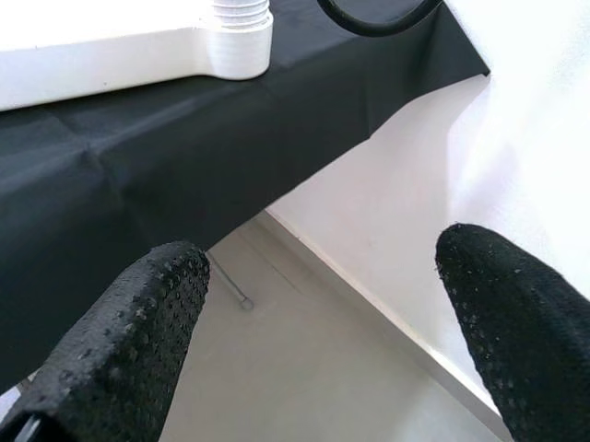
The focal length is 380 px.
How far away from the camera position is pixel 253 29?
0.248m

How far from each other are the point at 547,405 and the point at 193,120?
0.235 meters

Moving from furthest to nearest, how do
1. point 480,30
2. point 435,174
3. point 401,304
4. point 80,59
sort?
point 401,304 → point 435,174 → point 480,30 → point 80,59

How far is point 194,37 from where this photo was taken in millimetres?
248

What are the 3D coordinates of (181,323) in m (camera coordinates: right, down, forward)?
(-0.026, 0.023, 0.083)

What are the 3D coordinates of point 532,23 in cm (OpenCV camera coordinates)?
(25.6, -21.5, 40.7)

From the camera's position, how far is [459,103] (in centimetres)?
49.9

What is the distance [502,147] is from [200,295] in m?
0.502

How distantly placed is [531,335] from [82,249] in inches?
8.85

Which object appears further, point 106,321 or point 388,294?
point 388,294

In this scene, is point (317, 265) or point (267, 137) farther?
point (317, 265)

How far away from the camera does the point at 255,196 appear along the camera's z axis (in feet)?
1.003

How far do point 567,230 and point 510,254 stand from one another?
0.505m

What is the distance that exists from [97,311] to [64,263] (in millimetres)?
178

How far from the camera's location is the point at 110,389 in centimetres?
5.7

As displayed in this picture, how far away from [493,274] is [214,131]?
21.7 cm

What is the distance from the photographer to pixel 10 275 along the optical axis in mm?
196

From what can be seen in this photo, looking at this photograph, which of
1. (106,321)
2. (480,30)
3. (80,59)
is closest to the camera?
(106,321)

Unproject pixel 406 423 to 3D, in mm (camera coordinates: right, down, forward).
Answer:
(231, 436, 799)

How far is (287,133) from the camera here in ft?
1.009

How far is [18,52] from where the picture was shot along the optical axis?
0.719ft

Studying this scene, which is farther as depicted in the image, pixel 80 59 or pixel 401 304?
pixel 401 304

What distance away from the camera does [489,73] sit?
457 millimetres
